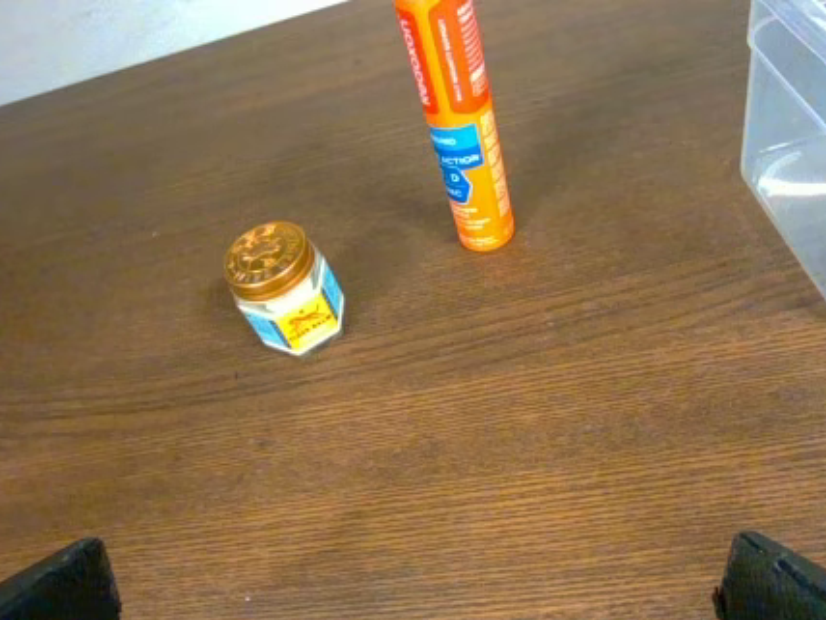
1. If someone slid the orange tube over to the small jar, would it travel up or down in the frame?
down
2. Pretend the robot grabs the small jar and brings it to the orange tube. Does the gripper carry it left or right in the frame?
right
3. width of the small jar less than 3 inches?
yes
